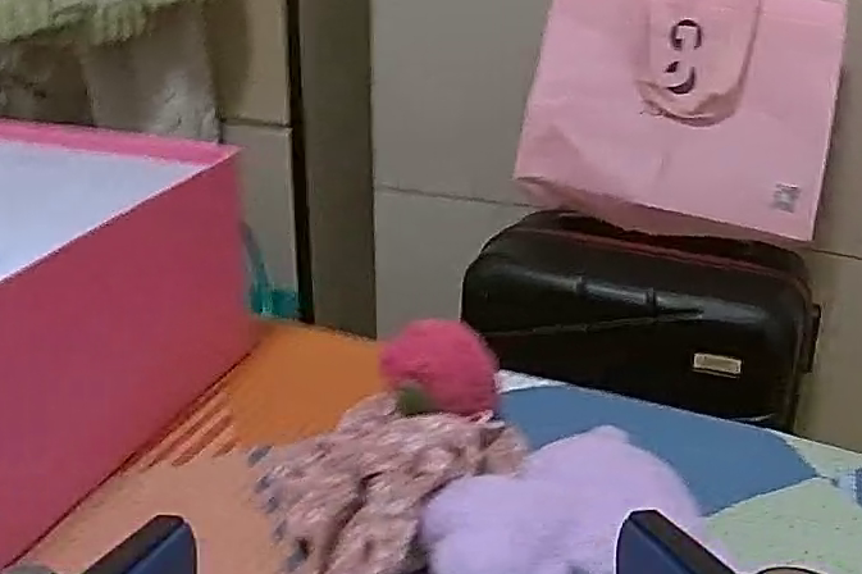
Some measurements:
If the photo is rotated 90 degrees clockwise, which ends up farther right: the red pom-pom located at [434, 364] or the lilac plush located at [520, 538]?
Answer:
the red pom-pom
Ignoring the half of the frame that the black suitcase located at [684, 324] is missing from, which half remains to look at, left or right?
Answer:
right
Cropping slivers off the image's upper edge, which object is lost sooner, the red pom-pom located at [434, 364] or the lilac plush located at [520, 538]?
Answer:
the red pom-pom
